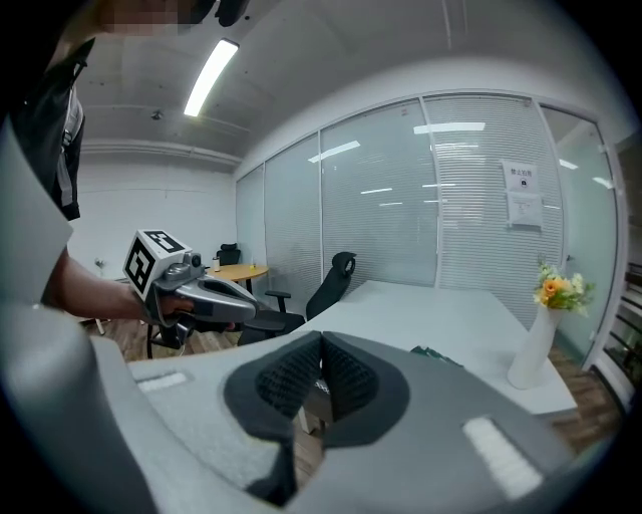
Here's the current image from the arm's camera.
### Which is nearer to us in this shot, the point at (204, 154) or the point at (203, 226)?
The closer one is the point at (204, 154).

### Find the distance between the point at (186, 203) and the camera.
Depth: 2.17 m.

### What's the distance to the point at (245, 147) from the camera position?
I'd estimate 2.48 m.

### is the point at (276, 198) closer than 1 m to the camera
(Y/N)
N.

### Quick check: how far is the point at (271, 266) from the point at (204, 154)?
About 2.32 m.

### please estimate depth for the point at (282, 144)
The camera is 1.85 m from the point at (282, 144).

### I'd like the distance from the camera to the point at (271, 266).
Maybe 2.26 m.

